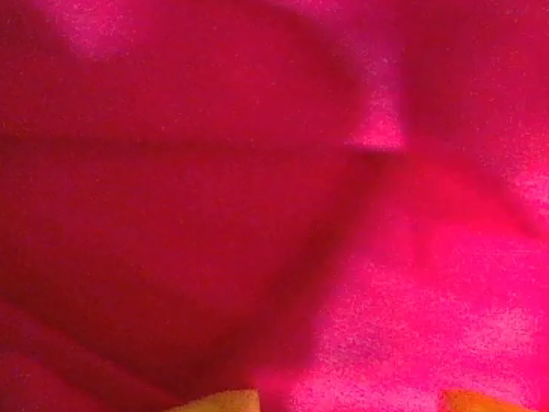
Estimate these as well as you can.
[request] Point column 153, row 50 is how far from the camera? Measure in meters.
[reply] 0.09 m.
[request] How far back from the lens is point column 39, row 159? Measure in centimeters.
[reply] 8 cm.
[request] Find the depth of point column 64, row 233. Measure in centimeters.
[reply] 9 cm.
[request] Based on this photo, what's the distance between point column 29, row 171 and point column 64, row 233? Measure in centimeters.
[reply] 1 cm.
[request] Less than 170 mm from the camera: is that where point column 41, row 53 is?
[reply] Yes.
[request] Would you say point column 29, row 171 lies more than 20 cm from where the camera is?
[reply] No.
